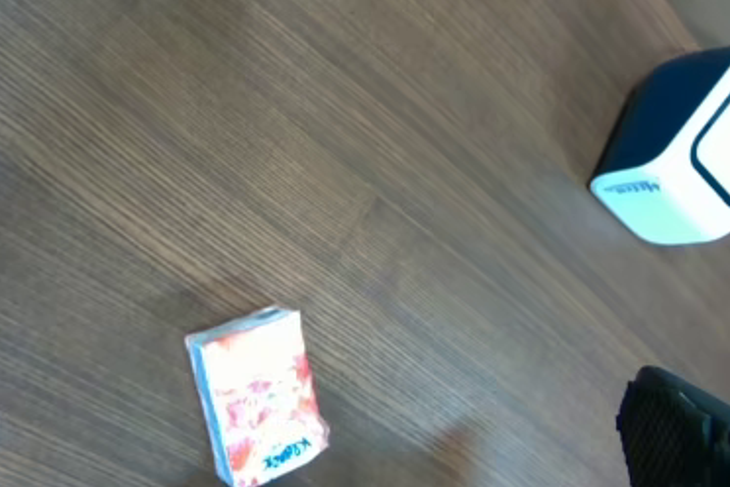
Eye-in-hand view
Operator: Camera-to-red packet seen at (250, 360) range?
Robot: 29.2 centimeters
Operator: Which direction, left or right, aligns the end effector with the white barcode scanner seen at (721, 116)?
Robot: right
Operator: Along the approach vector, what's the offset from the TCP to the white barcode scanner seen at (721, 116)?
Robot: 29.8 centimeters
Operator: can u tell if the red packet seen at (250, 360) is left or right of gripper
Robot: left
